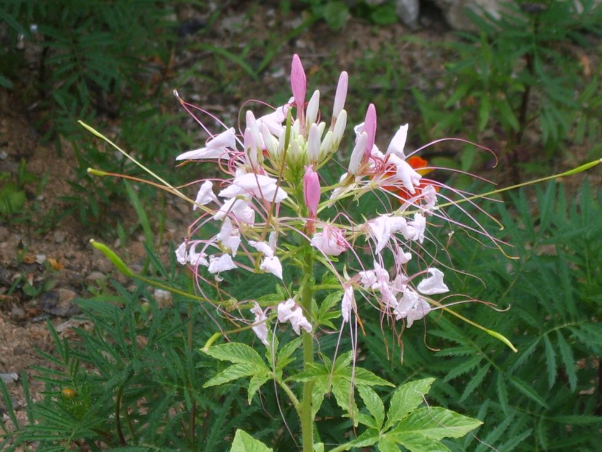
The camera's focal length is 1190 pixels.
| the serrated leaf at (436, 423) measured width | 0.018 metres. |
| width of the flower cluster at (316, 210) | 0.148 metres. |
| larger camera distance the flower cluster at (316, 210) or the rock at (58, 304) | The rock. |
| the flower bud at (298, 84) distance to camera | 0.621 metres. |
| the flower bud at (298, 84) width across | 0.008 metres. |
